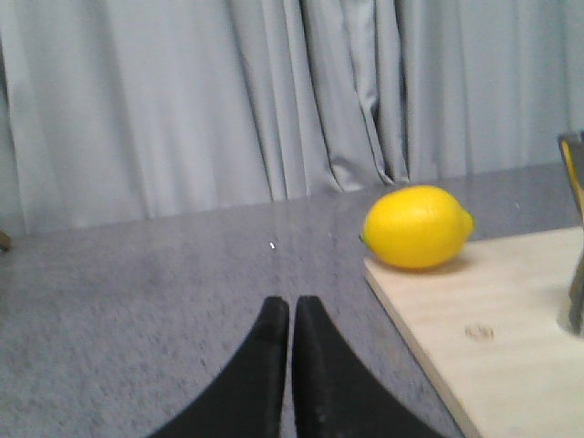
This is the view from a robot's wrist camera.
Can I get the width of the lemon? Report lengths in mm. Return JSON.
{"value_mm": 76}

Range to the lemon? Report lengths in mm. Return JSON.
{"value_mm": 352}

